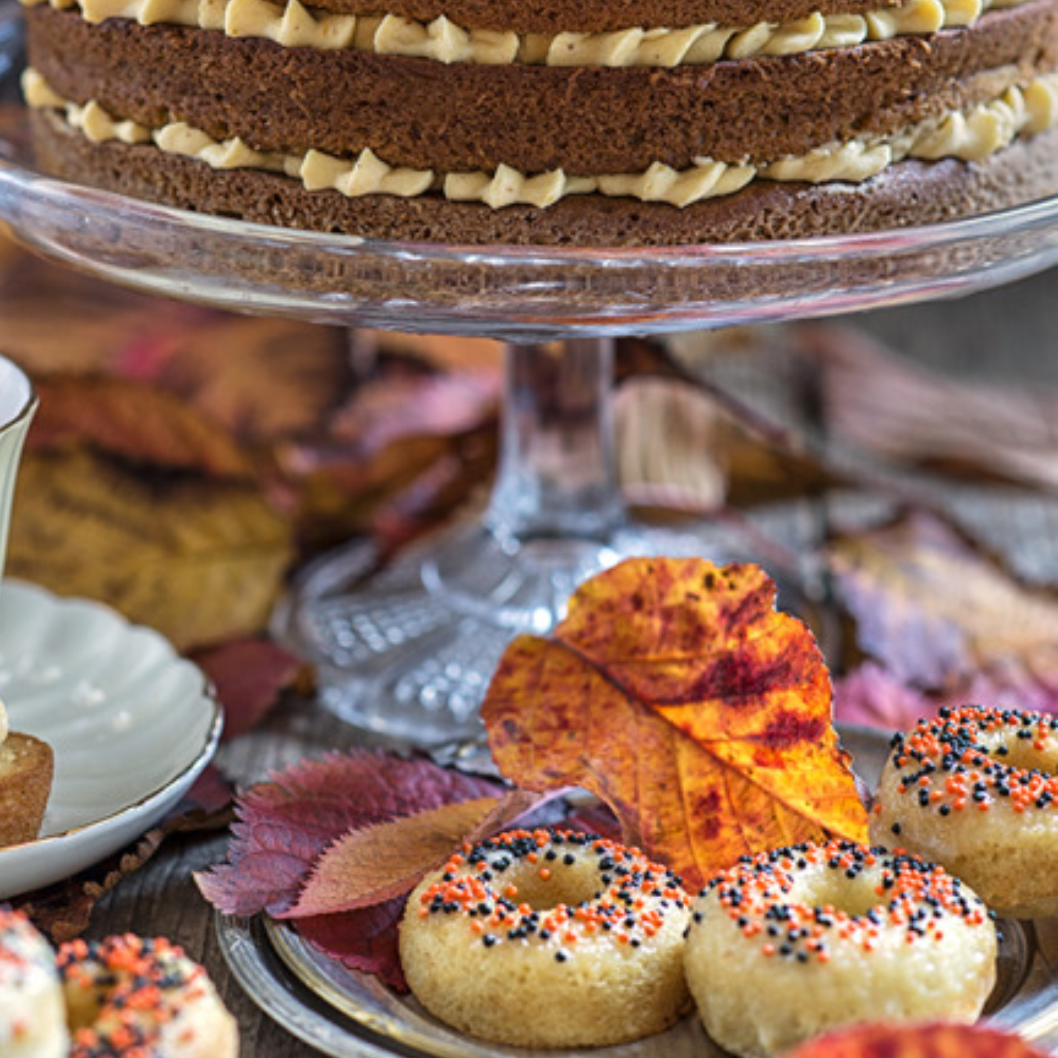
Query: Give an estimate of the distance between the dried brown leaf seen at <150, 544> and the cake stand base seen at <439, 620>.
Result: 6.0cm
Query: Tell me the distance from the viewpoint to the autumn leaf seen at <679, 716>.
Result: 58.6cm
Query: The mini baked donut seen at <833, 946> length?
Result: 4.6cm
Query: Could you estimate how far the mini baked donut seen at <833, 946> is from the camera?
Result: 52.1cm
Query: What width must the gripper clear to close on the autumn leaf seen at <679, 716>?
Result: 4.9cm
Query: How much distance separates the camera from the cake stand base seen at <439, 620>?
Result: 71.4cm
Query: What's farther from the viewpoint: the dried brown leaf seen at <150, 544> or the red leaf seen at <322, 819>?
Result: The dried brown leaf
